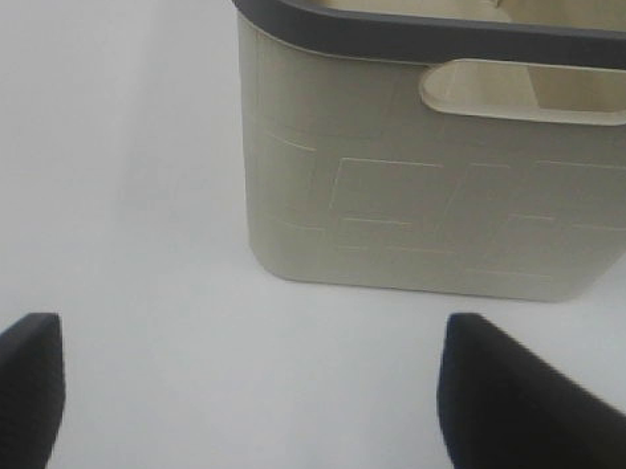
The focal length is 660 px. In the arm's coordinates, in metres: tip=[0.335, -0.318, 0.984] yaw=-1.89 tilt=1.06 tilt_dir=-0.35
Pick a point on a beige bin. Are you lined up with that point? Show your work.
Beige bin: pixel (458, 58)
Going straight down, the gripper lands: below the image
Error right in the image ≈ 0.081 m
Error up in the image ≈ 0.141 m
Image right, in the arm's axes = (cos(yaw), sin(yaw)) = (cos(-1.89), sin(-1.89)) = (-0.314, -0.949)
Image up, in the arm's axes = (-sin(yaw), cos(yaw)) = (0.949, -0.314)
Move = error right × image right + error up × image up = 0.081 × (-0.314, -0.949) + 0.141 × (0.949, -0.314) = (0.108, -0.121) m
Goal = tip + move = (0.335, -0.318) + (0.108, -0.121) = (0.443, -0.439) m
Length of the move = √(0.108² + (-0.121)²) = 0.162 m
Lined up (within 0.02 m)? 0.162 ≥ 0.02, so no
